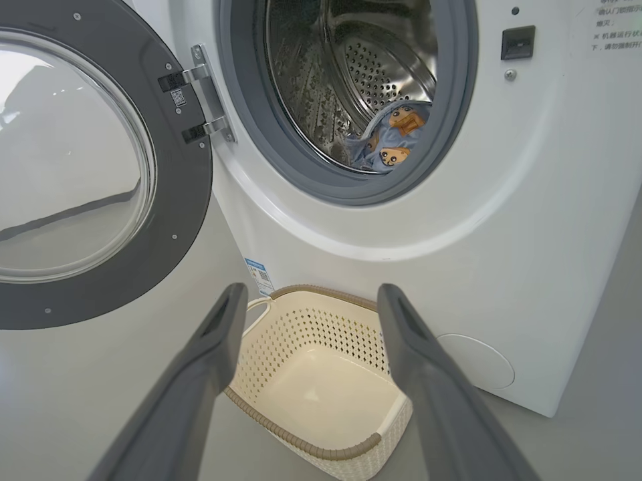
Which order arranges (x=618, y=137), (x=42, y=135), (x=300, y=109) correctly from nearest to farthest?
(x=618, y=137)
(x=42, y=135)
(x=300, y=109)

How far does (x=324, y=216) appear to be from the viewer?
479 millimetres

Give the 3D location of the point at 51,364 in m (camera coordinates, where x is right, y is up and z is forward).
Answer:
(-0.652, -0.301, 0.730)

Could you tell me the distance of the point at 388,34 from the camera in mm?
596

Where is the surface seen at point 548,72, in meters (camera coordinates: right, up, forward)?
(0.161, 0.119, 0.233)

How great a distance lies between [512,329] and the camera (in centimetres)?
36.7

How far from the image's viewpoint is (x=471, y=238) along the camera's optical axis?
333 mm

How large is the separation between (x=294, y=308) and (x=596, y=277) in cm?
41.6

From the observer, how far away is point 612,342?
495 millimetres

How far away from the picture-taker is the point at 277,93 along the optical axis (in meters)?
0.494

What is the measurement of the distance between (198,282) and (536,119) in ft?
2.743

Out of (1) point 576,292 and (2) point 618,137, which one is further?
(1) point 576,292

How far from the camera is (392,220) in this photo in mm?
407

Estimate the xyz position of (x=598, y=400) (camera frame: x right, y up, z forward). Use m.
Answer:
(0.368, -0.213, 0.436)

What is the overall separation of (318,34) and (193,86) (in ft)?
0.857

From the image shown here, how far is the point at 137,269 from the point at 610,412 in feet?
2.206

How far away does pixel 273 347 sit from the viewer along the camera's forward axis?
568 millimetres

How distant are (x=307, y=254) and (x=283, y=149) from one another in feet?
0.558

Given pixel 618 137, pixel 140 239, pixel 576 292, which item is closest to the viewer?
pixel 618 137

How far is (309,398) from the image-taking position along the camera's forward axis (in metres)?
0.537

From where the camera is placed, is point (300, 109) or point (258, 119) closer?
point (258, 119)

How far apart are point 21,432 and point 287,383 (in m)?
0.548

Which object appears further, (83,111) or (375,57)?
(375,57)
